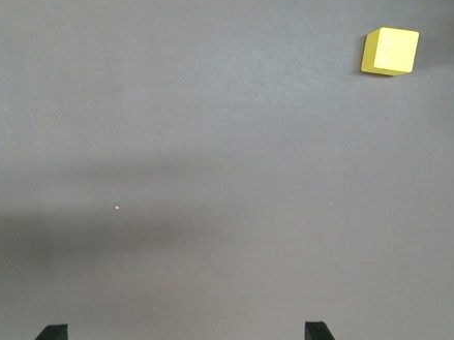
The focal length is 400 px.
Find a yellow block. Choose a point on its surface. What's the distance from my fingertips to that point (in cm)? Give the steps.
Where the fingertips would meet: at (187, 330), depth ≈ 16.4 cm
Yellow block: at (391, 48), depth ≈ 49.3 cm
Ahead = object depth − fingertip depth = 49.3 − 16.4 = 32.9 cm
Right of the fingertips ≈ 23.1 cm
Down from the fingertips ≈ -22.9 cm
Straight-line distance = √(ahead² + right² + down²) = √(32.9² + 23.1² + (-22.9)²) = 46.3 cm
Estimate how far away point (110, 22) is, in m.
0.540
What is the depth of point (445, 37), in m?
0.537
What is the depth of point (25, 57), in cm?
54.9
